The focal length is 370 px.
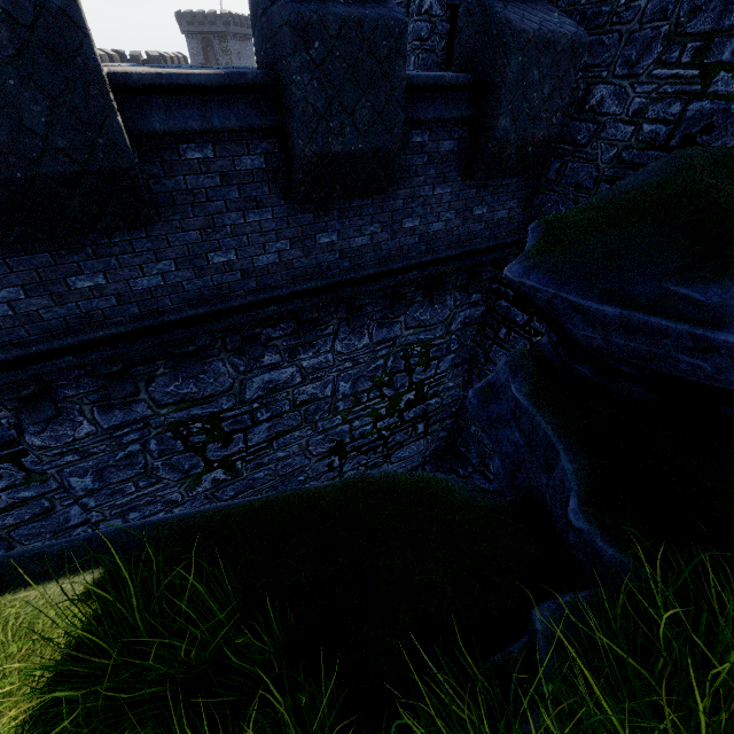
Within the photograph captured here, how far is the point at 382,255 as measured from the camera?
19.9ft

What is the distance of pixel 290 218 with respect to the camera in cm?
496

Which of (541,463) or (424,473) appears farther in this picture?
(424,473)

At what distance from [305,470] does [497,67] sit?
8.61 meters

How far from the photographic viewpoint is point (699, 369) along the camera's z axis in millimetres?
2785

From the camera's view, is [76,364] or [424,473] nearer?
[424,473]

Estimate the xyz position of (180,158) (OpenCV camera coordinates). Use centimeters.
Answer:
(-203, -226, 399)

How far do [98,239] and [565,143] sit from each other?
719 cm

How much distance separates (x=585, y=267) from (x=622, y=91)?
13.0 ft

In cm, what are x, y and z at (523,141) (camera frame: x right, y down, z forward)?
(237, -342, 557)

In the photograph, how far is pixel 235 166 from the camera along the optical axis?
4.29 metres

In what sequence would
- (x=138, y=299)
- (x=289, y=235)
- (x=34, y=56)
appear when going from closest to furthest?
(x=34, y=56), (x=138, y=299), (x=289, y=235)

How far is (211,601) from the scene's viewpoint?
2.27 meters

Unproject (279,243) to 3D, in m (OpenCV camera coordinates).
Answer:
(-1.21, -1.71, 5.08)

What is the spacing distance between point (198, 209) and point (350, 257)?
2247mm

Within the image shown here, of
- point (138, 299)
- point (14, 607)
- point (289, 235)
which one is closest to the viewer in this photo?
point (14, 607)

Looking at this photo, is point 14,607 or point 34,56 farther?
point 34,56

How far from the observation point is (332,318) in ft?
22.7

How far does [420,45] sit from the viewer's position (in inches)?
328

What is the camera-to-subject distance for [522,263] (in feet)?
13.7

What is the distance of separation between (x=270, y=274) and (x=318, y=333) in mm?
1883

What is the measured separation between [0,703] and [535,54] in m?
7.87

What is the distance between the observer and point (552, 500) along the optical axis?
118 inches
